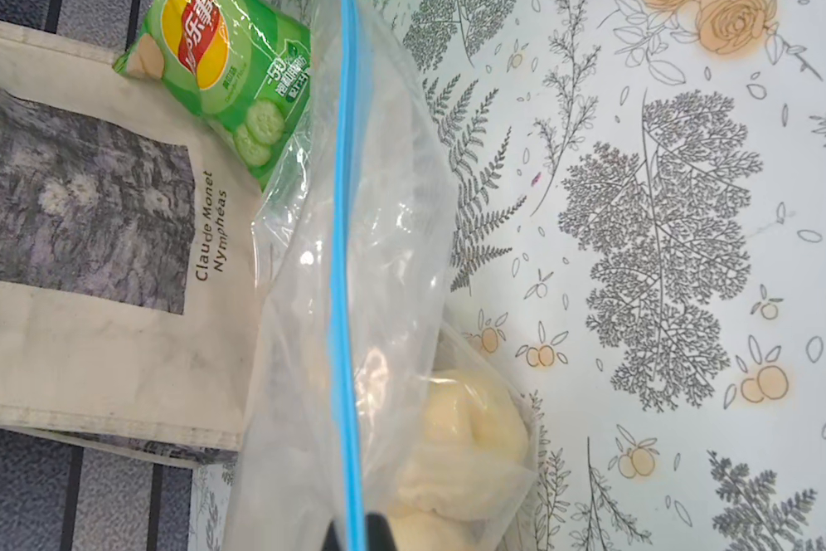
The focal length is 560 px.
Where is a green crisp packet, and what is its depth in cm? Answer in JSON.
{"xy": [221, 46], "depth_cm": 45.9}
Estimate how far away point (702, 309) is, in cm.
23.0
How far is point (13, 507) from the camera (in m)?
0.530
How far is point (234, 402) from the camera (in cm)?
47.1
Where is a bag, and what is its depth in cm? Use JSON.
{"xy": [51, 299], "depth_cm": 41.3}
